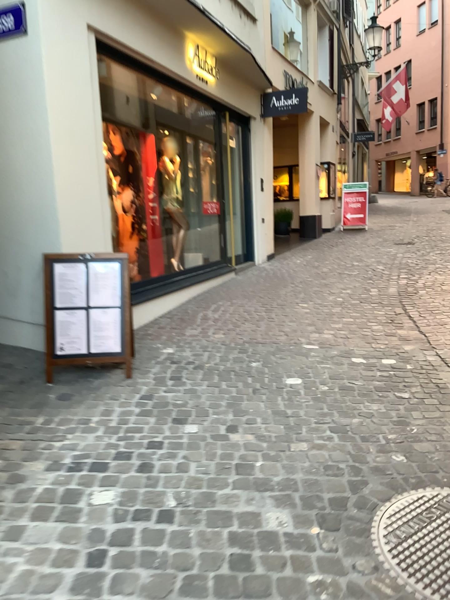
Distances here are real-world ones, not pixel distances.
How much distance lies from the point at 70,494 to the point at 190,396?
3.63 ft

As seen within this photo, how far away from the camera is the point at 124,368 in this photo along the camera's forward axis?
3404 millimetres

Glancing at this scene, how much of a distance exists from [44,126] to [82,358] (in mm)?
1651

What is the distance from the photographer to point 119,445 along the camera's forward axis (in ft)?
8.04

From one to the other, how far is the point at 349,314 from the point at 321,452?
2616 millimetres

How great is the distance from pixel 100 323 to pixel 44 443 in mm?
1034

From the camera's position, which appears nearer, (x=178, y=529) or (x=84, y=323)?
(x=178, y=529)

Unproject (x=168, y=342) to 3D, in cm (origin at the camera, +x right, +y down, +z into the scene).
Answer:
(-46, 40, 414)

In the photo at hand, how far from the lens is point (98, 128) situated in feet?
13.0

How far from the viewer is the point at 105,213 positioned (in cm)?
408

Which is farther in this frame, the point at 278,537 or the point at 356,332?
the point at 356,332

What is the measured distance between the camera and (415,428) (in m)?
2.61

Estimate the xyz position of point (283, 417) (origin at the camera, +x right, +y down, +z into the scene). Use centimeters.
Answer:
(33, 68, 277)

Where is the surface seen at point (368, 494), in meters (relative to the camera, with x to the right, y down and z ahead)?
(0.60, 0.83, 2.08)

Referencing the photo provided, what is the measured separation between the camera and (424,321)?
179 inches

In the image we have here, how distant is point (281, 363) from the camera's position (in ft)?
11.8

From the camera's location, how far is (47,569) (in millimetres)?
1681

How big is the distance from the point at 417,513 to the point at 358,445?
1.73ft

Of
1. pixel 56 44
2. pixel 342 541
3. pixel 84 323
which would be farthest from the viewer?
pixel 56 44

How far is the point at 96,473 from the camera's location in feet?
7.25

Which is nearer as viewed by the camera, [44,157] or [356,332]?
[44,157]

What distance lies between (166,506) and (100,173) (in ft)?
9.30

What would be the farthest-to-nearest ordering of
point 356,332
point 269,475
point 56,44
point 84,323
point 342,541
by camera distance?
point 356,332 > point 56,44 > point 84,323 > point 269,475 > point 342,541
